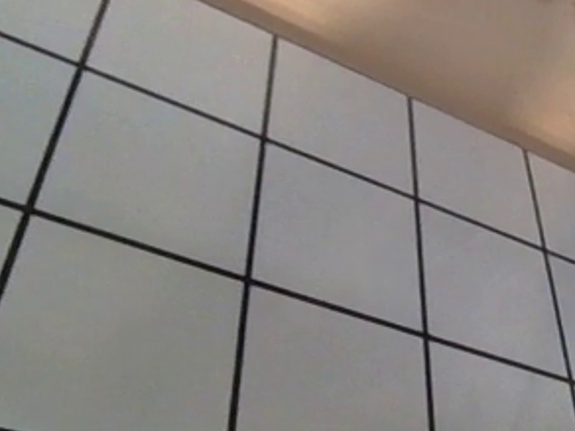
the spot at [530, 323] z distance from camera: 0.444 metres
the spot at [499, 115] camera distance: 0.570 metres
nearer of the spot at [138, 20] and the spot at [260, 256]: The spot at [260, 256]
